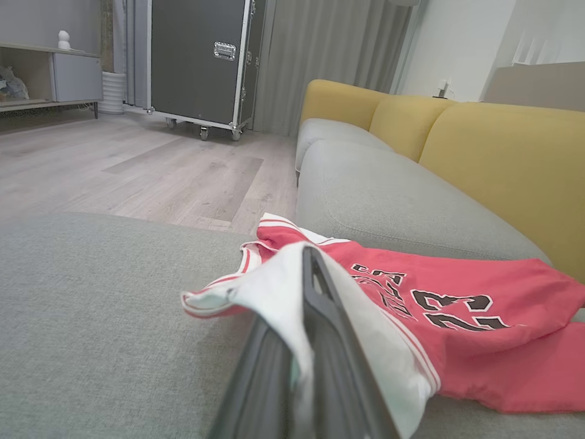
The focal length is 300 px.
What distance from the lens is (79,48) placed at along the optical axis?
2593mm

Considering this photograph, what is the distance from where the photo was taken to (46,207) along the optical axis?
1.076 meters

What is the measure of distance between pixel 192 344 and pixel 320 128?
74.21 inches

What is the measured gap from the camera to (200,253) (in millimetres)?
334

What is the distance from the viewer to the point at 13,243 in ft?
0.992

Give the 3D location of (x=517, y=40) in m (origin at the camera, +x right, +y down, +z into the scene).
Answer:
(1.184, -0.945, 1.524)

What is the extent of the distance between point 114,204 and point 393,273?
119.2 centimetres

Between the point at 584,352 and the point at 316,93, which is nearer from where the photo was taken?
the point at 584,352

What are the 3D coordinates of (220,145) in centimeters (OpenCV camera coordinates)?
(-58.3, -60.4, 247.5)

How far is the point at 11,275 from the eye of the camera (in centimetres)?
25.2

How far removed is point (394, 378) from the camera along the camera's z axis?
4.53 inches

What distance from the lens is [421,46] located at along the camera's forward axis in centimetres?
265.2

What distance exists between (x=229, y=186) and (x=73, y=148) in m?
0.947

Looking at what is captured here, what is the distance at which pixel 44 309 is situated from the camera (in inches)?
8.73

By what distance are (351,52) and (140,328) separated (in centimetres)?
361.7

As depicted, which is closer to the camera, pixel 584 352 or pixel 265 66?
pixel 584 352

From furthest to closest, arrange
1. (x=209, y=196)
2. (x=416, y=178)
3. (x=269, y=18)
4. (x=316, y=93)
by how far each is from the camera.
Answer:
(x=269, y=18) > (x=316, y=93) > (x=209, y=196) > (x=416, y=178)

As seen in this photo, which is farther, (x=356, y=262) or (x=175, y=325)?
(x=356, y=262)

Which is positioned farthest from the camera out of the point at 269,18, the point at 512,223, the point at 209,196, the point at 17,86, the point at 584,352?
the point at 269,18

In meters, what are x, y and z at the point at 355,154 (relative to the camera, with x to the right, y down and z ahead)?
(0.252, -0.258, 1.195)

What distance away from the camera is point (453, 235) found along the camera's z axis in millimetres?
623

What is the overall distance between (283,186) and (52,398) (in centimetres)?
167.4

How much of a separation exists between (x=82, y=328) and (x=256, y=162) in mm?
2042
